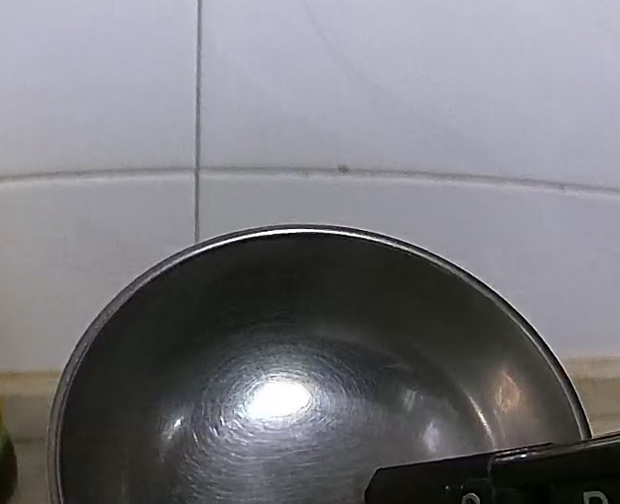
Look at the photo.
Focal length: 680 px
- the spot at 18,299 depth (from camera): 34.6 cm
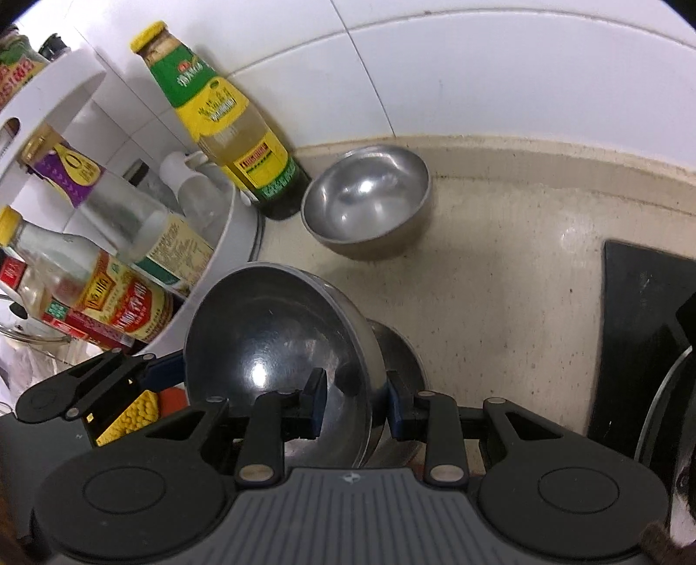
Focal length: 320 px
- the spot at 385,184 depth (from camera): 27.9 cm
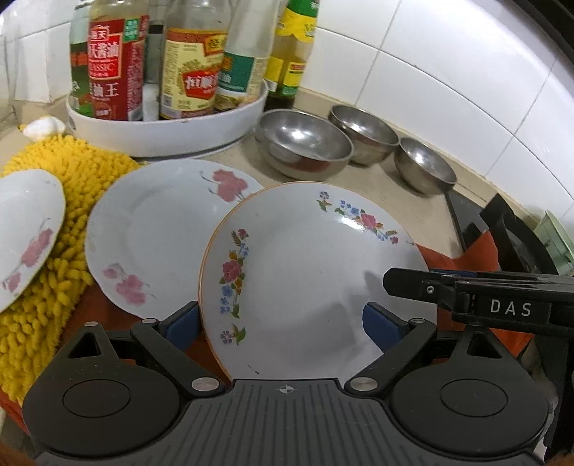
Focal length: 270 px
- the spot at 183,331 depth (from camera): 11.2 cm
